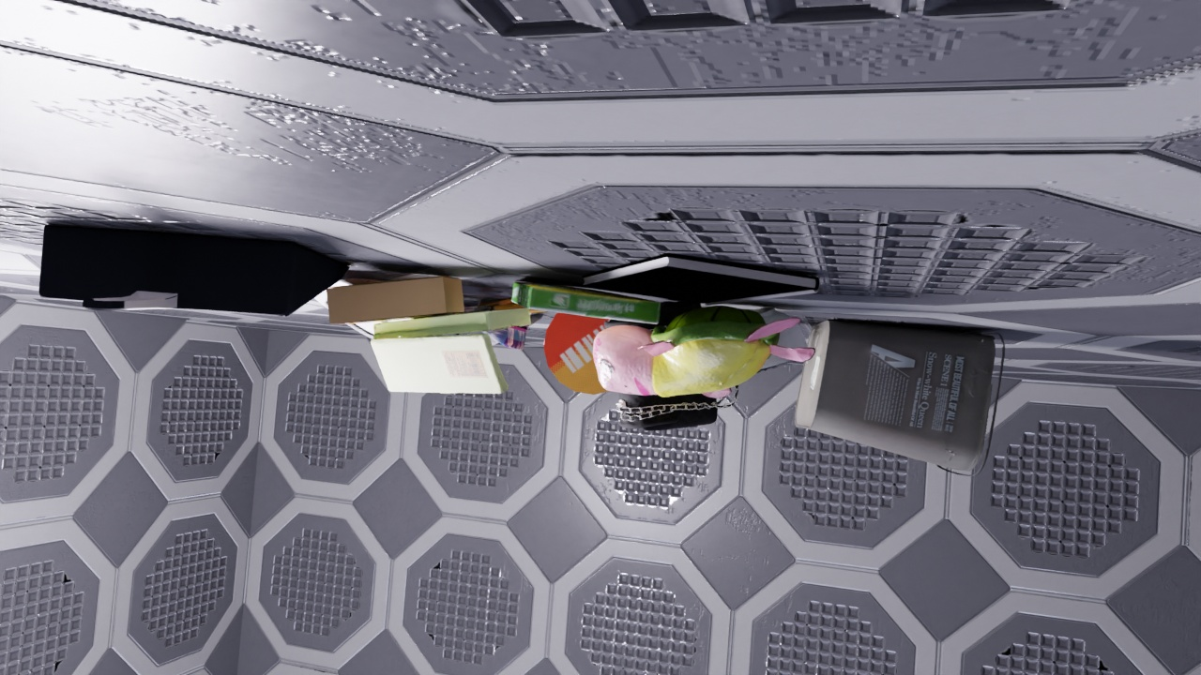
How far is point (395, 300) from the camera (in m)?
0.930
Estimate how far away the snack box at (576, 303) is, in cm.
91.9
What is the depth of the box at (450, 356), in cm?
93.7
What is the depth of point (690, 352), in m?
0.864
